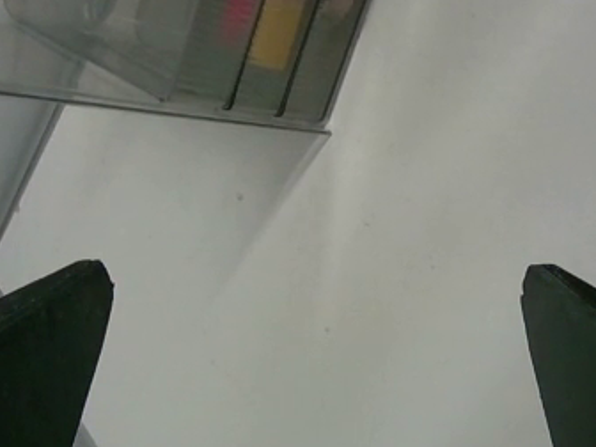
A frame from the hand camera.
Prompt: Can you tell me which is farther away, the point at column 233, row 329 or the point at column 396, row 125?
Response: point at column 233, row 329

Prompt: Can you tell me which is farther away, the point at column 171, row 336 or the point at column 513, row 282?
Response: point at column 171, row 336

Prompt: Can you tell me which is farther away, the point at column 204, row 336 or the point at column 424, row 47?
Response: point at column 204, row 336

